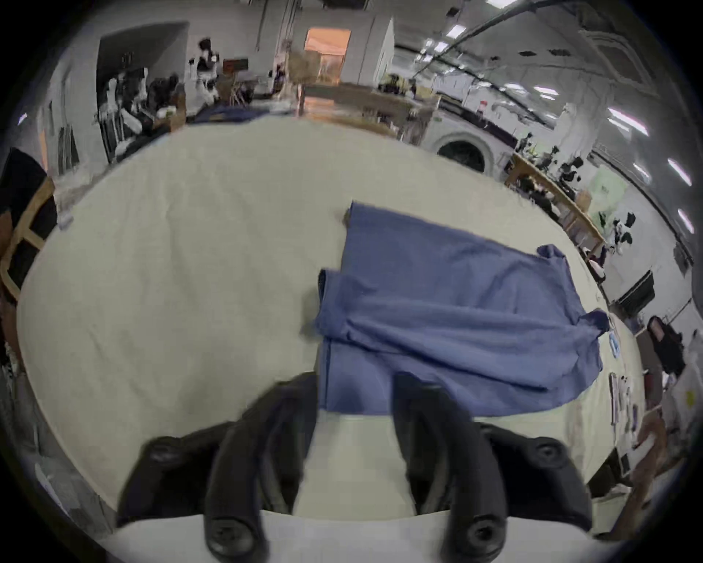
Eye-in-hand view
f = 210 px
<question>what depth is the spot at pixel column 235, row 416 at
Answer in cm. Format: JSON</question>
<answer>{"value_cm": 12.1}</answer>
<question>What's the range from the camera to the spot at pixel column 228, row 319? Answer in cm. Format: JSON</question>
<answer>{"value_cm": 16.4}</answer>
<question>Can you see whether the spot at pixel column 508, row 269 or the spot at pixel column 362, row 420 is farther from the camera? Format: JSON</question>
<answer>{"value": "spot at pixel column 508, row 269"}</answer>
<question>what is distance of the spot at pixel column 171, row 238 to the camera
Answer in cm. Format: JSON</question>
<answer>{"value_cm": 19.5}</answer>
<question>Could you estimate how far the spot at pixel column 354, row 334 is from the camera? Answer in cm. Format: JSON</question>
<answer>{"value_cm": 17.5}</answer>
<question>Need depth of the spot at pixel column 189, row 186 from the camera. Answer in cm. Format: JSON</question>
<answer>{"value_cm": 26.0}</answer>
